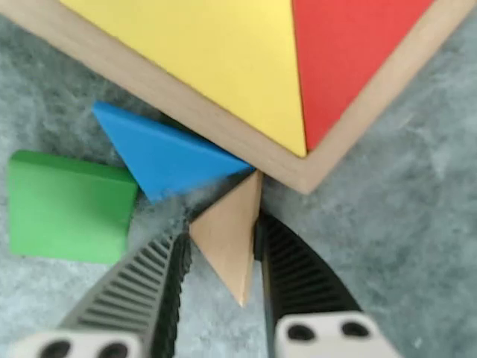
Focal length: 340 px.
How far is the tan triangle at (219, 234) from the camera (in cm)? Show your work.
Physical size ≈ 2.2 cm
Opposite edges: (189, 231), (253, 238)
Size in pixels = √((253 - 189)² + (238 - 231)²) = 64 px
Depth = focal length × physical size / size in pixels = 340 × 2.2 / 64 = 11.7 cm
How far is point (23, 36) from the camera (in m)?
0.091
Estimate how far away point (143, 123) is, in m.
0.089
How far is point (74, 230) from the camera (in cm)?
10.1
